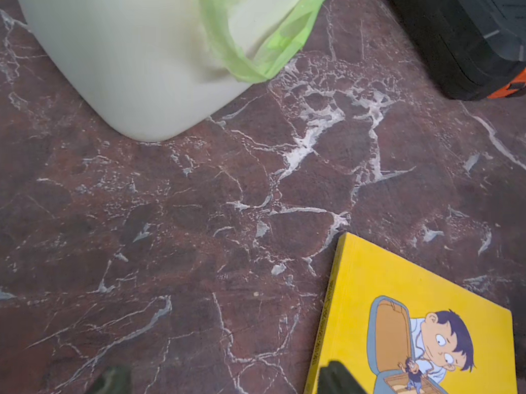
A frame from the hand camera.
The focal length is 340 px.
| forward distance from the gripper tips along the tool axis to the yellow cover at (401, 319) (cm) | 12 |
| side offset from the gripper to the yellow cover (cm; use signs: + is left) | -13 |
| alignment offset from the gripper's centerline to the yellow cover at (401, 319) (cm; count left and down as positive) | -13, 11 |
